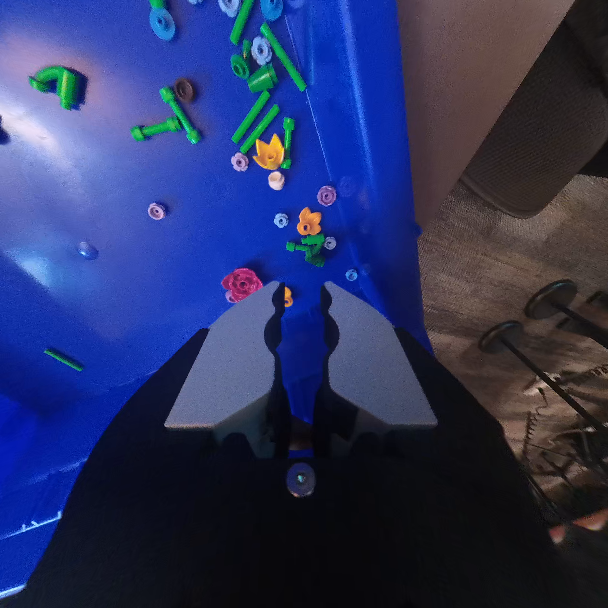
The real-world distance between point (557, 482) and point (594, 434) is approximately 110.1cm.
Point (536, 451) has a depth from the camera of 257.5cm.
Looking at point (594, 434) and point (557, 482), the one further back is point (557, 482).
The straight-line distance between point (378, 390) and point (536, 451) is 371.7cm.
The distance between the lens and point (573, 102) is 18.3cm.
